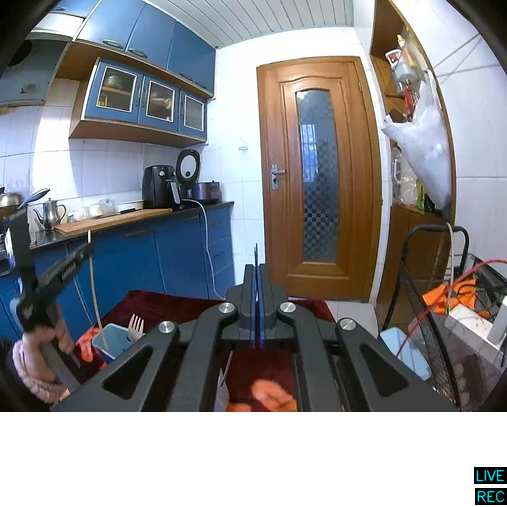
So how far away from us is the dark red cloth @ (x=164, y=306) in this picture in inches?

17.9 inches or so.

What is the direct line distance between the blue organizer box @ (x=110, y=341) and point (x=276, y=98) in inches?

Estimated: 62.8 inches.

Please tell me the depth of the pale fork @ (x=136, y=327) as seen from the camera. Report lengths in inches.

Estimated at 8.4 inches.

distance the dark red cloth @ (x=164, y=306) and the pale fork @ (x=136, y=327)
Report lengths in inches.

I get 10.4 inches.

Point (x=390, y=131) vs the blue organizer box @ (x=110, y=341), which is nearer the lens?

the blue organizer box @ (x=110, y=341)

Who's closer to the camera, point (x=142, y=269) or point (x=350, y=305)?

Point (x=142, y=269), by the look of it.

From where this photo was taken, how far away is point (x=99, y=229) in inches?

It's roughly 23.4 inches from the lens.

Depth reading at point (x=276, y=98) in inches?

49.8 inches or so.

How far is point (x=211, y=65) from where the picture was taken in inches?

Roughly 52.5 inches from the viewpoint.

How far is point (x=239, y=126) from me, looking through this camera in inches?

I'd estimate 56.5 inches.

